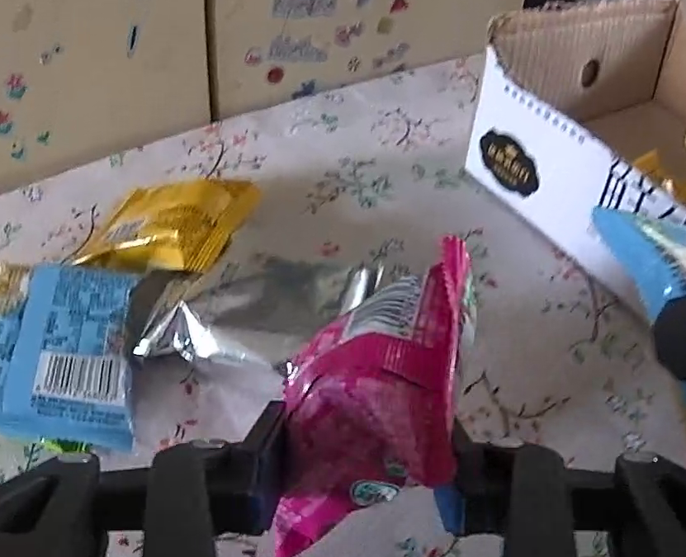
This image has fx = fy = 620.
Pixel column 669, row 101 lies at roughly 38.0 cm from the camera.
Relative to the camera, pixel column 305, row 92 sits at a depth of 39.1 cm.
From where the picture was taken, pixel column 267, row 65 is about 36.1 cm away.
